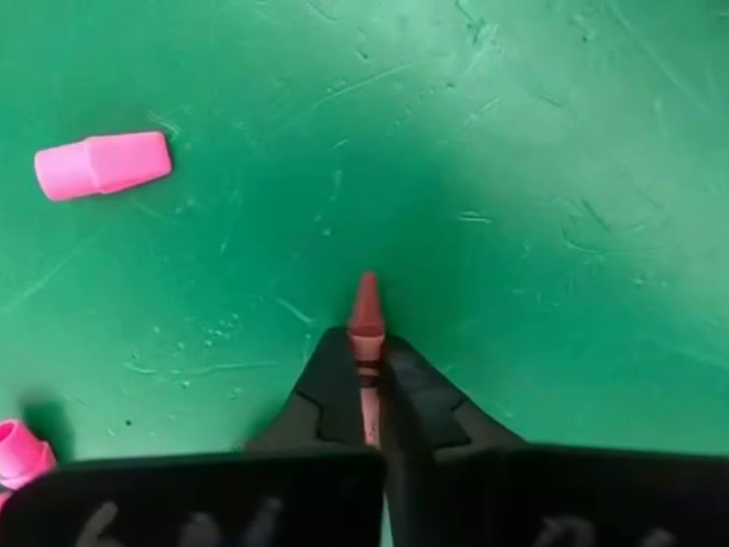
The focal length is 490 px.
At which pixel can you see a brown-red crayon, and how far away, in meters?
(365,342), 0.099 meters

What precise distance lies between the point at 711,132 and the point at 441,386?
0.07 metres

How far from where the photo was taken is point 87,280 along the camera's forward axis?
106 mm

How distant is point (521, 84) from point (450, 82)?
0.51 inches

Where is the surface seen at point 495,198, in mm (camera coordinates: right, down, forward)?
(26, -15, 100)

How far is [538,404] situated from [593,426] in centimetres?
1.3

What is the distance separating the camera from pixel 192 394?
0.371 feet

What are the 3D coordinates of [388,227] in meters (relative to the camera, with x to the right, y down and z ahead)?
(0.005, -0.009, 0.101)

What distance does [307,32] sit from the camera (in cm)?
9.1

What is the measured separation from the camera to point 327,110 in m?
0.10

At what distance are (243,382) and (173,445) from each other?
2.6 cm

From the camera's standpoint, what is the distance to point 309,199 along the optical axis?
0.328ft

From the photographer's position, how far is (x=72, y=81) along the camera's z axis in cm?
9.4

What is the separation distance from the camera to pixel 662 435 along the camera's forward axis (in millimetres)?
113

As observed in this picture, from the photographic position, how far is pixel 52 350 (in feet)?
0.36
